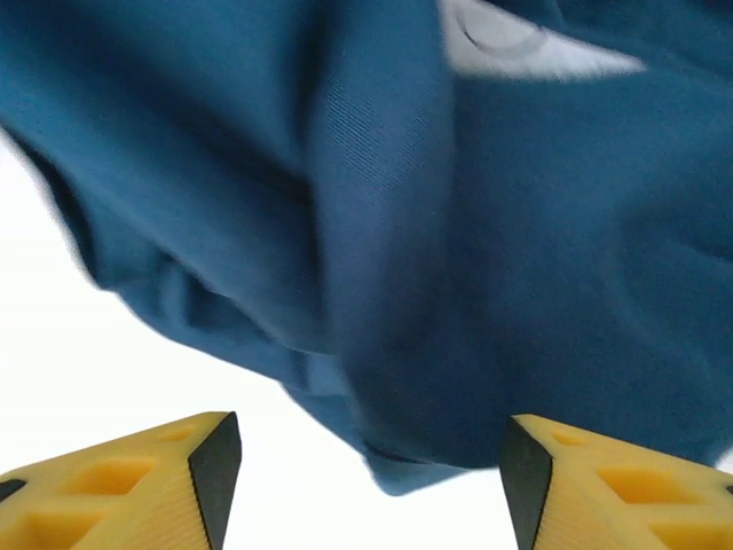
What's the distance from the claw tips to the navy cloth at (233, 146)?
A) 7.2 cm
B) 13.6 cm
A

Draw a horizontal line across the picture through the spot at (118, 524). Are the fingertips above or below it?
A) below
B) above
B

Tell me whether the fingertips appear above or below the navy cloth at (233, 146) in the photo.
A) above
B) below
B

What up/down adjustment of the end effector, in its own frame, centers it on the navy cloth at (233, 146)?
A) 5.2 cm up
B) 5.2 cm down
A

